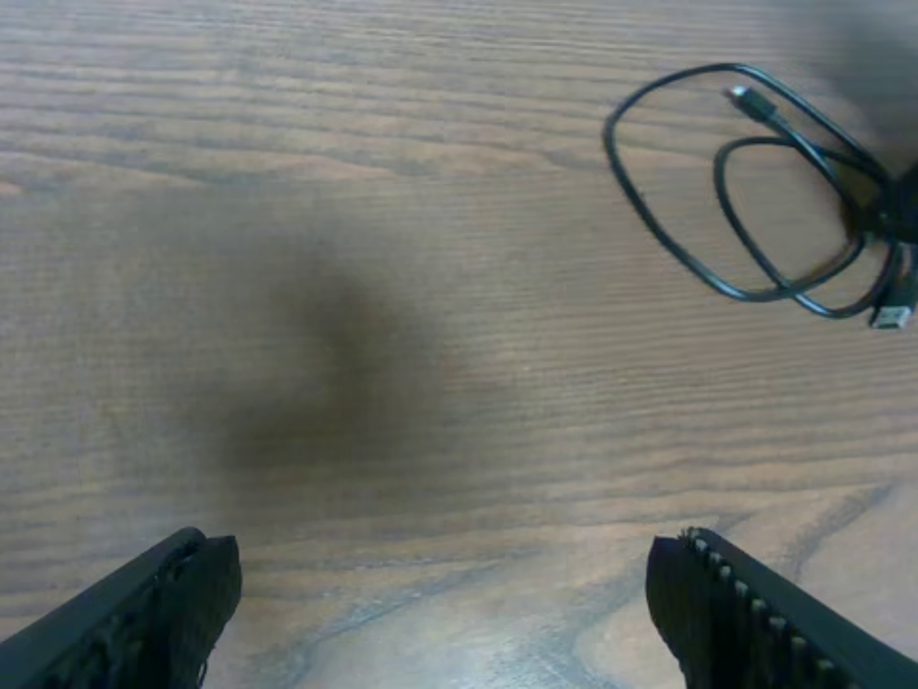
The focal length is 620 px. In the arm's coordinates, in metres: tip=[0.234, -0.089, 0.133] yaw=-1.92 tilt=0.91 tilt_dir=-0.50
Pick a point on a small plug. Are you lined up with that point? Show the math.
Small plug: pixel (899, 299)
Spot straight below the gripper: (367, 604)
Gap right in the picture ~ 0.269 m
Gap up in the picture ~ 0.152 m
Picture right, in the arm's axes = (cos(yaw), sin(yaw)) = (cos(-1.92), sin(-1.92)) = (-0.342, -0.940)
Picture up, in the arm's axes = (-sin(yaw), cos(yaw)) = (0.940, -0.342)
Move = gap right * picture right + gap up * picture up = 0.269 * (-0.342, -0.940) + 0.152 * (0.940, -0.342) = (0.051, -0.305) m
Goal = tip + move = (0.234, -0.089) + (0.051, -0.305) = (0.285, -0.394) m
Distance to move = sqrt(0.051**2 + (-0.305)**2) = 0.309 m
Lined up (within 0.02 m)? 0.309 >= 0.02, so no
